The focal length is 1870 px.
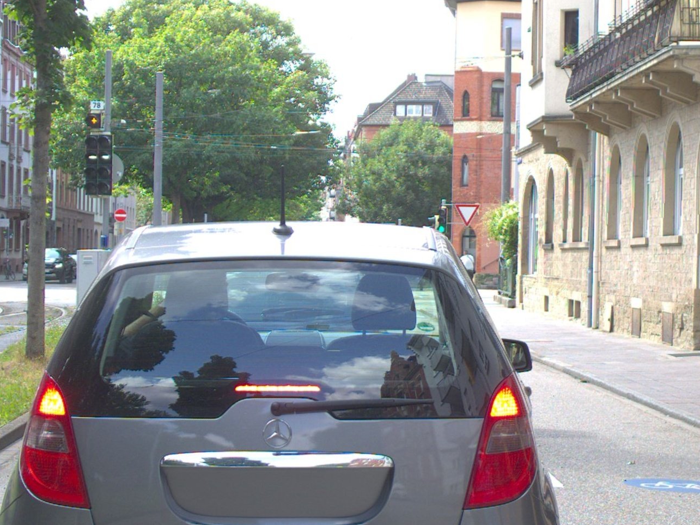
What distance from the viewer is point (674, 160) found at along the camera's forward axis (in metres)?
32.9

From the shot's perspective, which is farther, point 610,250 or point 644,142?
point 610,250

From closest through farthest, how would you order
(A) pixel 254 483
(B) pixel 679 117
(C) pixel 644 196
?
(A) pixel 254 483
(B) pixel 679 117
(C) pixel 644 196

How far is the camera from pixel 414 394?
5773 millimetres

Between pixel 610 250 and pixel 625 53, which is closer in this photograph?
pixel 625 53

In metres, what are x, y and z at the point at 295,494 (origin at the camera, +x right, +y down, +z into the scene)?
(-0.16, 0.68, 5.47)

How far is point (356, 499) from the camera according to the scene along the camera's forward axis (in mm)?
5535

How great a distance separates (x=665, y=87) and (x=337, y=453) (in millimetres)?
27791

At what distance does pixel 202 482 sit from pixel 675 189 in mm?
28028

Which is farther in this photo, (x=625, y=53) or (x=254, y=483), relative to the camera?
(x=625, y=53)

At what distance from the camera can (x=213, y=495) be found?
5479 mm

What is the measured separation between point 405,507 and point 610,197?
3399cm

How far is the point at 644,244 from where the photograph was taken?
3573cm

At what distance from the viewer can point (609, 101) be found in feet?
117

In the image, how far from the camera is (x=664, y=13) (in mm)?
29688

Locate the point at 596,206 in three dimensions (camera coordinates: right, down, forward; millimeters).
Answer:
(5704, -1301, 43151)

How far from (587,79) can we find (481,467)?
118 feet

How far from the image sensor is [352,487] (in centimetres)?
549

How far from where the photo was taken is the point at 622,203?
126ft

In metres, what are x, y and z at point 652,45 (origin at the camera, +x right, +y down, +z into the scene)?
(4.96, -3.53, 30.57)

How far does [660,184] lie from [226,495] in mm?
30434

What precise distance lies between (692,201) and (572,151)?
1149cm

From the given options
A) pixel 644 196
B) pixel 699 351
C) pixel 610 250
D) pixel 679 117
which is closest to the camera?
pixel 699 351
